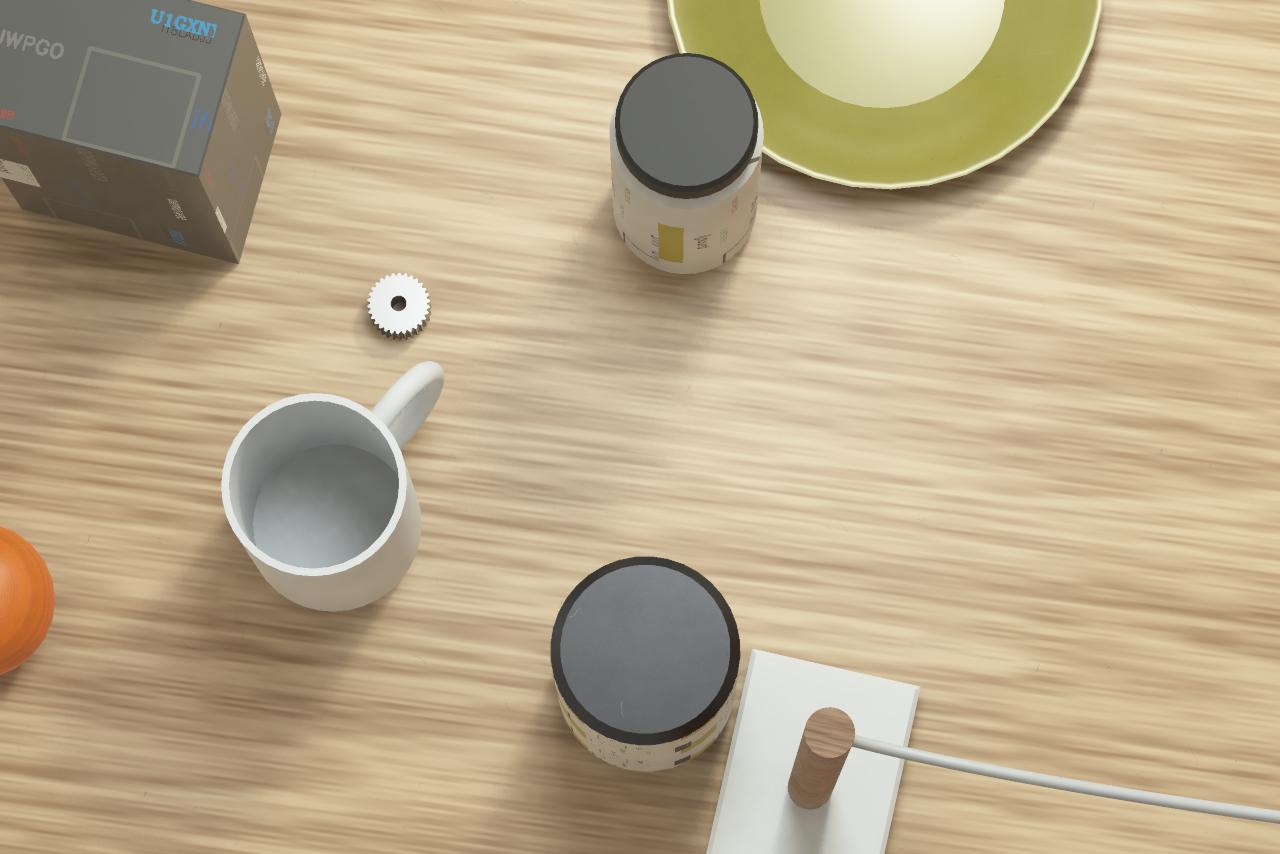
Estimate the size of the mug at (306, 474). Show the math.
True size ≈ 7.6 cm
Opposite edges: (225, 462), (415, 492)
Size in pixels = √((415 − 225)² + (492 − 462)²) = 192 px
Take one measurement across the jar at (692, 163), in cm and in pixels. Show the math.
True size ≈ 5.9 cm
Opposite edges: (611, 163), (760, 163)
Size in pixels = 760 − 611 = 149 px
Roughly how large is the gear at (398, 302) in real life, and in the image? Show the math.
True size ≈ 2.6 cm
Opposite edges: (391, 277), (408, 336)
Size in pixels = √((408 − 391)² + (336 − 277)²) = 61 px
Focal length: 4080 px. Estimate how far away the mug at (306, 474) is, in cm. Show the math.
Distance = focal length × true size ÷ size in pixels = 4080 × 7.6 ÷ 192 = 161.5 cm
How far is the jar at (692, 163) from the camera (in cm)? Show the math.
Distance = focal length × true size ÷ size in pixels = 4080 × 5.9 ÷ 149 = 161.6 cm
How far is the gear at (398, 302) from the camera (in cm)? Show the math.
Distance = focal length × true size ÷ size in pixels = 4080 × 2.6 ÷ 61 = 173.9 cm
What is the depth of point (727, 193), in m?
1.601
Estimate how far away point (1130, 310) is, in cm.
171.7
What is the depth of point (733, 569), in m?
1.697
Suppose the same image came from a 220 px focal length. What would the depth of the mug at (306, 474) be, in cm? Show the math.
Distance = focal length × true size ÷ size in pixels = 220 × 7.6 ÷ 192 = 8.7 cm
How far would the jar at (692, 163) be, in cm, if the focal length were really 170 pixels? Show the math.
Distance = focal length × true size ÷ size in pixels = 170 × 5.9 ÷ 149 = 6.7 cm
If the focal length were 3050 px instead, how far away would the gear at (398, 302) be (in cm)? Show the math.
Distance = focal length × true size ÷ size in pixels = 3050 × 2.6 ÷ 61 = 130.0 cm
